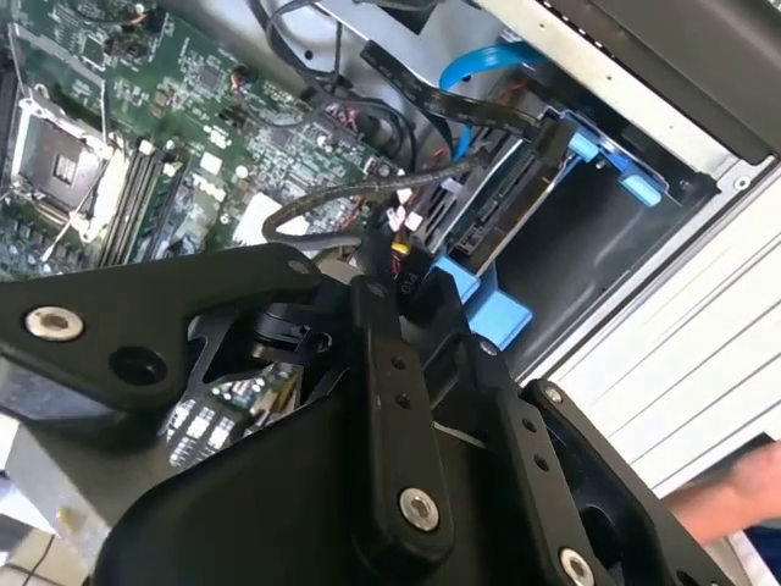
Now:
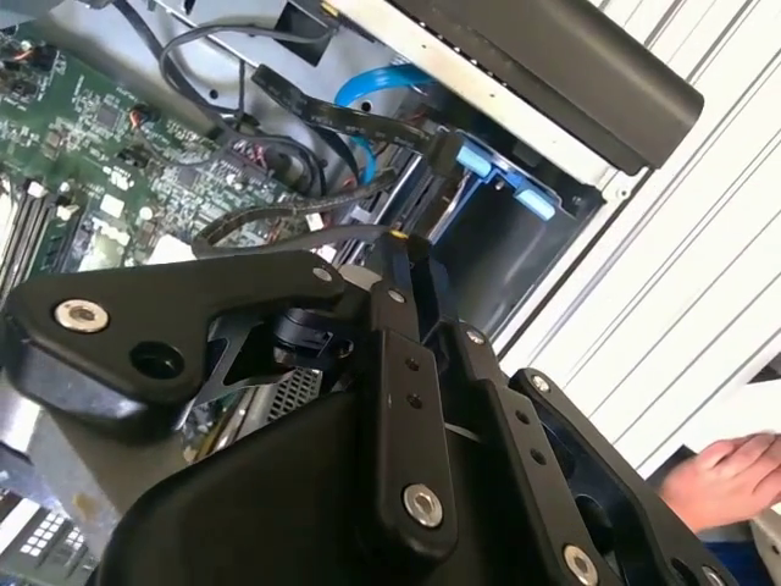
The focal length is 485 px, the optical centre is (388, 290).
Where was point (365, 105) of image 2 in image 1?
[466, 77]
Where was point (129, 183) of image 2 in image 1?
[227, 142]
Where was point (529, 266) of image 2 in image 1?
[624, 250]
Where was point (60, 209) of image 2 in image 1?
[166, 166]
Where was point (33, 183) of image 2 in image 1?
[144, 141]
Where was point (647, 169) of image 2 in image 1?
[773, 158]
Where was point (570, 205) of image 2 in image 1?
[676, 190]
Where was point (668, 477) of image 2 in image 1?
[738, 463]
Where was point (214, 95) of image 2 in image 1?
[309, 56]
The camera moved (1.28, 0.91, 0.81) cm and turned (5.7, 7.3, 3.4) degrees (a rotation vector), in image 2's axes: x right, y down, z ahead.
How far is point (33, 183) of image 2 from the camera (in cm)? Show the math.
In image 1: (144, 141)
Lens distortion: small
With the camera's turn undone = (144, 141) rotated by (-5.7, -7.3, -3.4) degrees = (61, 200)
Disparity in x = 61 − 33 = 28 px
Pixels from centre = 61 − 388 = -327 px
Depth = (focal length × move right − pixels from centre × move ahead) ÷ disparity = (485 × 1.28 − (-327) × 0.81) ÷ 28 = (620.8 − (-264.87)) ÷ 28 = 885.67 ÷ 28 = 31.6 cm
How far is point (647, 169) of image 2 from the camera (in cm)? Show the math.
In image 1: (773, 158)
Lens distortion: small
With the camera's turn undone = (773, 158) rotated by (-5.7, -7.3, -3.4) degrees = (668, 199)
Disparity in y = 199 − 169 = 30 px
Pixels from centre = 199 − 290 = -91 px
Depth = (focal length × move down − pixels from centre × move ahead) ÷ disparity = (485 × 0.91 − (-91) × 0.81) ÷ 30 = (441.35 − (-73.71)) ÷ 30 = 515.06 ÷ 30 = 17.2 cm
